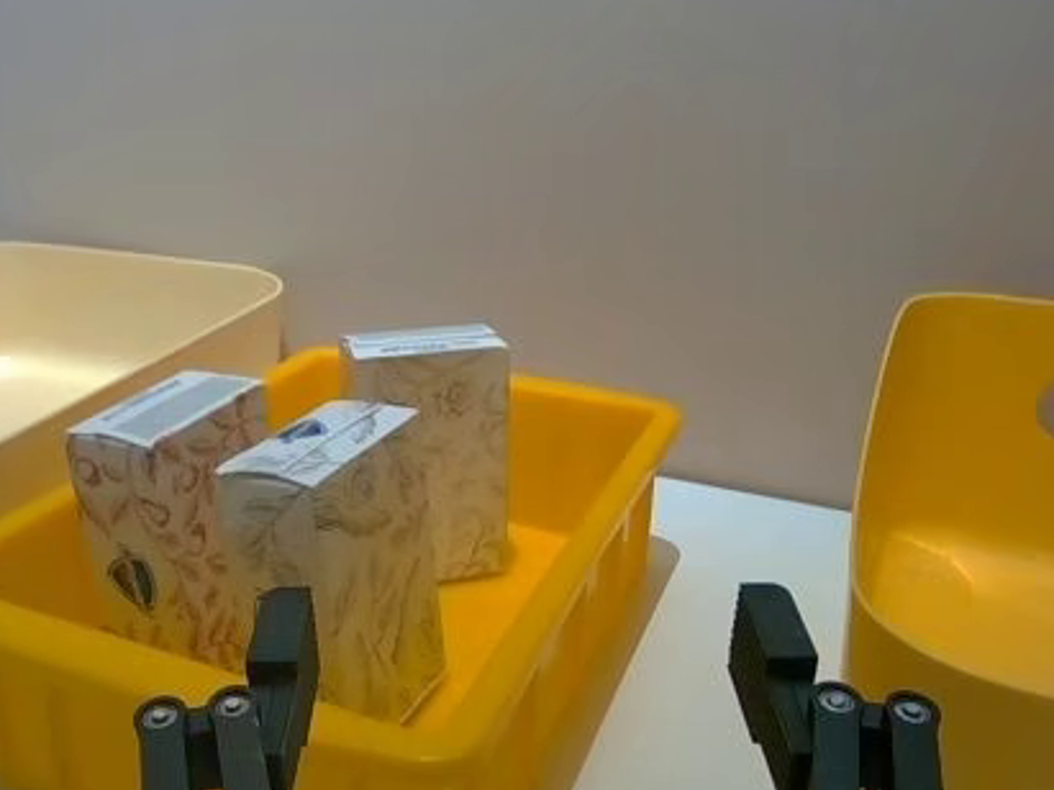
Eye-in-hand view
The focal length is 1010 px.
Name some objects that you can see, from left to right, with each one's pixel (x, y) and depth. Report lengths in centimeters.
1. small patterned box: [142, 468], 30.1 cm
2. small patterned box: [334, 506], 28.1 cm
3. small patterned box: [457, 378], 38.6 cm

